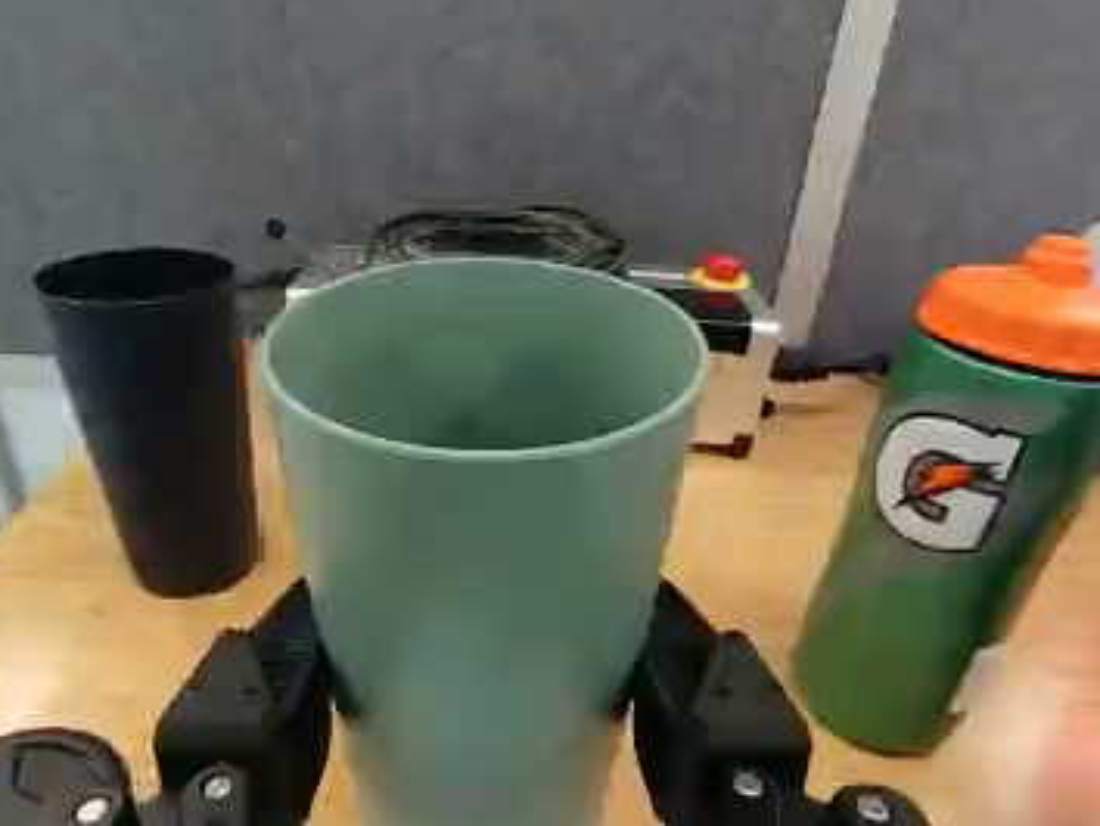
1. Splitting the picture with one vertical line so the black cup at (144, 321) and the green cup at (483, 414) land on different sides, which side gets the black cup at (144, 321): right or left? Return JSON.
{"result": "left"}
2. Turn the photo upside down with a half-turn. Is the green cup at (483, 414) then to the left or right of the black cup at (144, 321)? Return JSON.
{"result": "left"}
